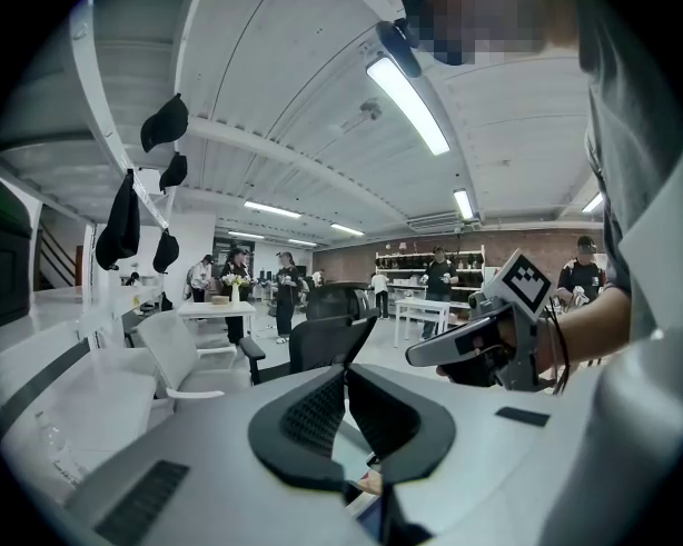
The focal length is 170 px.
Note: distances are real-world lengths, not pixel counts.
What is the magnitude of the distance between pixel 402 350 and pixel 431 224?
318.0cm

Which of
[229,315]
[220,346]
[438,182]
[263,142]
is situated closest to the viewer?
[229,315]

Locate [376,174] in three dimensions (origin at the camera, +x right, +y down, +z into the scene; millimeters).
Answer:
(585, -1665, 2571)

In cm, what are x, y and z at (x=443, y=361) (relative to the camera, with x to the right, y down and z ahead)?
(10.9, 9.4, 15.0)

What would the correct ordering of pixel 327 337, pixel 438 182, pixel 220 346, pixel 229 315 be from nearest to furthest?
pixel 327 337, pixel 229 315, pixel 220 346, pixel 438 182

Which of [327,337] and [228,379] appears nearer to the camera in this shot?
[327,337]

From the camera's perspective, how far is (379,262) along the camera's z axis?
4699 mm

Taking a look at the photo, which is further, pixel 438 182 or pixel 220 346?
pixel 438 182

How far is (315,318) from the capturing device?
0.61m

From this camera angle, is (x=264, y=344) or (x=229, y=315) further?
(x=264, y=344)

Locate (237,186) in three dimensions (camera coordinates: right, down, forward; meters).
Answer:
(-2.066, -1.747, 2.848)

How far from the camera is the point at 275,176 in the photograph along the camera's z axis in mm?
2643

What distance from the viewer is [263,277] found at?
15.437 feet

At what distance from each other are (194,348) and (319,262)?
442.7 centimetres

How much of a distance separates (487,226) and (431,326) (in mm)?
2832

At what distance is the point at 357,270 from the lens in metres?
4.75

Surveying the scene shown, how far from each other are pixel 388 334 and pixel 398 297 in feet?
4.58

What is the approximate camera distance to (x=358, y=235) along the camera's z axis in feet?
15.85

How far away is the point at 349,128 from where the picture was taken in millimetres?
1657

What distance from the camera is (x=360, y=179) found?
277.8 cm

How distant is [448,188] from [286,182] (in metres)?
3.02

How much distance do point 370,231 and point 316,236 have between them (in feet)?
5.16

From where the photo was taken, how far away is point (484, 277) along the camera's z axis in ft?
9.93
